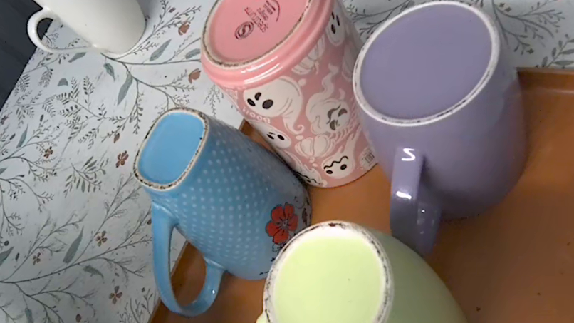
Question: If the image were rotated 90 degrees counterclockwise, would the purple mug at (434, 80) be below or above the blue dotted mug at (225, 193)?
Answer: above

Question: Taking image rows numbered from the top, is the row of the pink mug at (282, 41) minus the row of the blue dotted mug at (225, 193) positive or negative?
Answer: negative

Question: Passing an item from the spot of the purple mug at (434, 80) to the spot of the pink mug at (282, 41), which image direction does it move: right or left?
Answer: left

